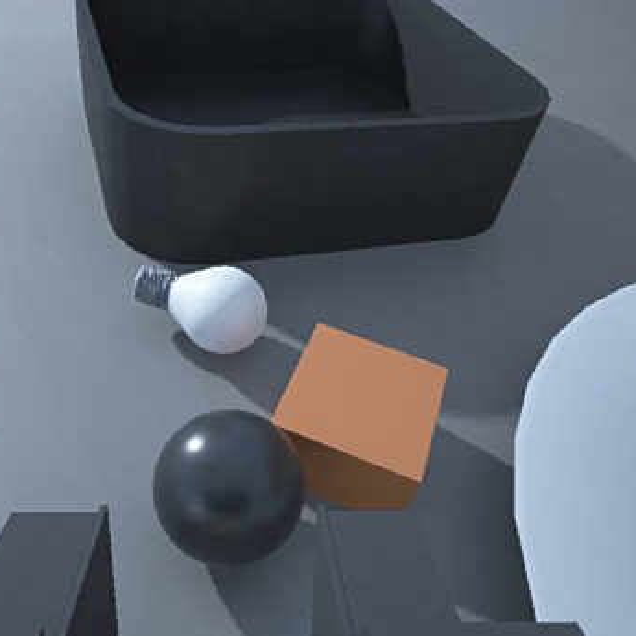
Relative to my gripper, is the point at column 142, row 631 on the left or the right?
Left.

In order to align with the block at pixel column 360, row 419, should the arm translate left or right?
Right.

How far across, left or right, is the bulb at pixel column 207, row 305 from the jaws? I need it in cm.
Left 0.5cm.

How far to the left or right of where the gripper is pointing is the tray at pixel column 294, row 74? I need it in cm.
Right 3.4cm.

